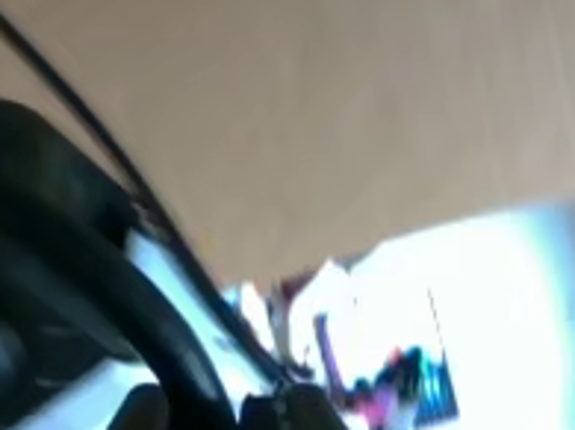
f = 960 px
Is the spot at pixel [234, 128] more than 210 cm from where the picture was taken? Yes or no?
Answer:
no
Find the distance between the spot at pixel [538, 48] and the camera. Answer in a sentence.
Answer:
The spot at pixel [538, 48] has a depth from the camera of 87.4 cm.
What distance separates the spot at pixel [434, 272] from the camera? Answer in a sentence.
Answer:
The distance from the camera to the spot at pixel [434, 272] is 397.3 cm.
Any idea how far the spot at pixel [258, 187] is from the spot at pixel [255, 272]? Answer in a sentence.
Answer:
The vector from the spot at pixel [258, 187] to the spot at pixel [255, 272] has a length of 9.1 cm.
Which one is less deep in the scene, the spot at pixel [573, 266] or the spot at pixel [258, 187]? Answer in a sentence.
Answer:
Between the spot at pixel [573, 266] and the spot at pixel [258, 187], the one that comes first in depth is the spot at pixel [258, 187].
